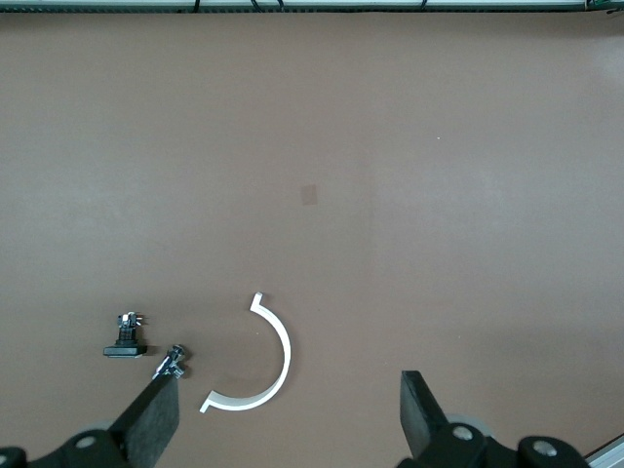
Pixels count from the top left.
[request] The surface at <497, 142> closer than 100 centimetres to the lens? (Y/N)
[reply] Y
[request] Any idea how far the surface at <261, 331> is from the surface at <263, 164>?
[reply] 25.5 centimetres
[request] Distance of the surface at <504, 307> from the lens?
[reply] 57.4 centimetres
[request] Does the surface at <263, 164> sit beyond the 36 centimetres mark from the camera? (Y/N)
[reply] Y
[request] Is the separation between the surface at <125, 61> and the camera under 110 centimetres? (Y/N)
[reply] Y
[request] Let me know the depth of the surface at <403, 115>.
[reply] 57.2 centimetres
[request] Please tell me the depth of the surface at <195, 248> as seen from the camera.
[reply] 57.6 centimetres
